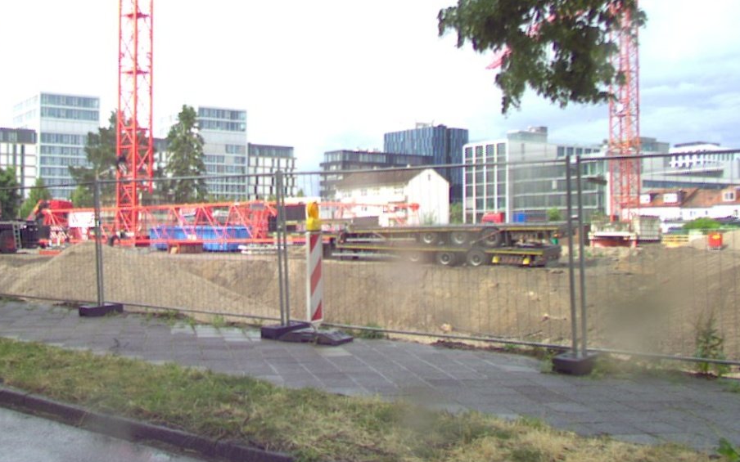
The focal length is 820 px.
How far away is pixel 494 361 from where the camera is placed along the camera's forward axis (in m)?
27.0

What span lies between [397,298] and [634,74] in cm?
2912

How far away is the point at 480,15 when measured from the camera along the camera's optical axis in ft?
20.5

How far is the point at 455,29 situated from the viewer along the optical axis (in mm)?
6439

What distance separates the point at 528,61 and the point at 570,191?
1.54m

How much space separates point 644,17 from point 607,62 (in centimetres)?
41

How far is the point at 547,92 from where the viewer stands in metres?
7.59

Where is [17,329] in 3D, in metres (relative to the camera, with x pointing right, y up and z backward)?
(-4.53, -1.27, -9.97)

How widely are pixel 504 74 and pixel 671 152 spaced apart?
1.75 metres

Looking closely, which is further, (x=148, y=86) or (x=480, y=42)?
(x=148, y=86)

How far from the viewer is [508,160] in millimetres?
8572

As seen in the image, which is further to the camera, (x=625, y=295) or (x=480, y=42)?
(x=625, y=295)

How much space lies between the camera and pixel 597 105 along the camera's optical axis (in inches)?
268

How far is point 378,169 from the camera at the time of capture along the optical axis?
9.28 meters

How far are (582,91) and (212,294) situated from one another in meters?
26.7

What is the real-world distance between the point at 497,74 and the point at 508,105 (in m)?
0.44

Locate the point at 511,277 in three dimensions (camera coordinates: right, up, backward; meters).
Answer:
(5.29, -1.73, -33.80)

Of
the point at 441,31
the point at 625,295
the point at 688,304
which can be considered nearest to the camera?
the point at 441,31

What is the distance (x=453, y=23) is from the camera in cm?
629

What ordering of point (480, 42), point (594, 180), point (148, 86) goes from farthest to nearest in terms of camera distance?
point (148, 86), point (594, 180), point (480, 42)

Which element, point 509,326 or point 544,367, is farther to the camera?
point 509,326

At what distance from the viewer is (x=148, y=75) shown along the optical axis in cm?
6322

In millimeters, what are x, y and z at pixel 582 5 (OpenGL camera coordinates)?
(1592, 1700, -6721)
